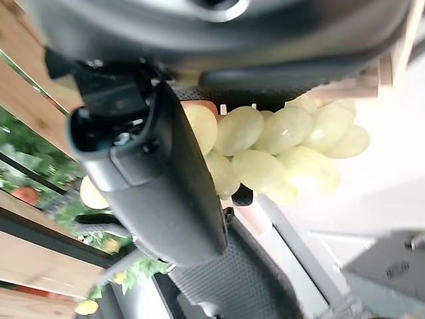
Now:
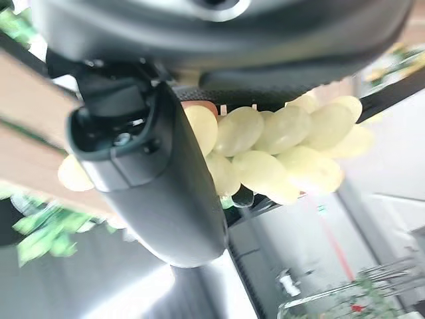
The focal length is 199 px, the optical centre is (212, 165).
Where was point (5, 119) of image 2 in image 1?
out of view
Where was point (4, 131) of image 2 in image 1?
out of view
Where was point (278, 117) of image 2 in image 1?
moved
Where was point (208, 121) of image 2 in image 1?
moved
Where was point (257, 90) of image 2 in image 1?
on the gripper
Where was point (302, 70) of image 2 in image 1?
on the gripper
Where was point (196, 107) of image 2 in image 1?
moved
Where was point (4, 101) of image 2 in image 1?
out of view
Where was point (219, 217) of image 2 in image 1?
on the gripper
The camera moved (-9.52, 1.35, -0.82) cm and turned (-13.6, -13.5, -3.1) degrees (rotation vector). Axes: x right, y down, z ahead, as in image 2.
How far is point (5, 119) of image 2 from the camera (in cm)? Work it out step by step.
In image 1: out of view, so can't triangulate
Estimated depth ≈ 20.4 cm
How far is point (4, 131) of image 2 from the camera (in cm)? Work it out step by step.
In image 1: out of view, so can't triangulate
Estimated depth ≈ 20.7 cm
